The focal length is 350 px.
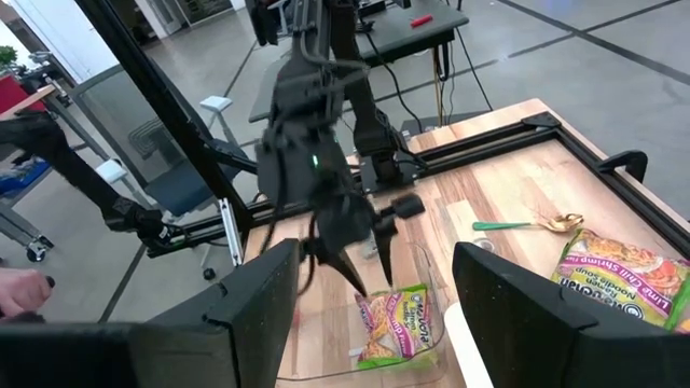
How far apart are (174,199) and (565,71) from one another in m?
2.786

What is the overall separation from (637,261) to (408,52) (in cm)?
89.0

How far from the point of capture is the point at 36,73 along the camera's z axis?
3.412 metres

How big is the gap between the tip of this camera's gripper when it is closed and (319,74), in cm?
31.5

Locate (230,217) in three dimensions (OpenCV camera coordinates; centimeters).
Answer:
(-26.1, 4.9, 79.3)

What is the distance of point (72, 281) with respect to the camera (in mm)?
2487

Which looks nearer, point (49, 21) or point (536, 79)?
point (536, 79)

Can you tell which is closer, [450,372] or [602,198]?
[450,372]

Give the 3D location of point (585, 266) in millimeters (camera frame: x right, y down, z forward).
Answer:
(329, 97, 476)

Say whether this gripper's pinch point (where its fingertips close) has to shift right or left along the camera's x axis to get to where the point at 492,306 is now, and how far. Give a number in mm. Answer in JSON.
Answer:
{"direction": "right", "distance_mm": 24}

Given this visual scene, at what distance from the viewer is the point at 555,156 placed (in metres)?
0.709

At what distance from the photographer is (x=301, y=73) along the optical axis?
39.3cm

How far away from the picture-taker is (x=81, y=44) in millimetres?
3550

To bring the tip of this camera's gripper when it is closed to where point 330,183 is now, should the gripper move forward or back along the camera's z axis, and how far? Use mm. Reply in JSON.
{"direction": "forward", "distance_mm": 255}

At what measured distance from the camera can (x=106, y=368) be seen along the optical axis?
0.035 metres

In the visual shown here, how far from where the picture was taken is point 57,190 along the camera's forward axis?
391.3cm

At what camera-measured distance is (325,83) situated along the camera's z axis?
382mm

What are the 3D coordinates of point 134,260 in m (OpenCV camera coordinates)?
(-1.473, 0.450, 2.430)

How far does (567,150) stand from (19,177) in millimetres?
4272

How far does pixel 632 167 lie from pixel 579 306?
2.368 feet

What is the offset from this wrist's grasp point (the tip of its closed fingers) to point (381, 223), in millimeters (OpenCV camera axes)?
(31, 15, 308)

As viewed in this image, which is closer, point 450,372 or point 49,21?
point 450,372

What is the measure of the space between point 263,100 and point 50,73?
3.574 m

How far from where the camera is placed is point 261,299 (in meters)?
0.072

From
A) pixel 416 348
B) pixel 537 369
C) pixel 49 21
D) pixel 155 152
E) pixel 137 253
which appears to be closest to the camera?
pixel 537 369

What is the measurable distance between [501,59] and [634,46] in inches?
35.31

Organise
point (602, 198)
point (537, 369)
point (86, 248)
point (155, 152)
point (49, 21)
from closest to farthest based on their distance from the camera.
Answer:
1. point (537, 369)
2. point (602, 198)
3. point (155, 152)
4. point (86, 248)
5. point (49, 21)
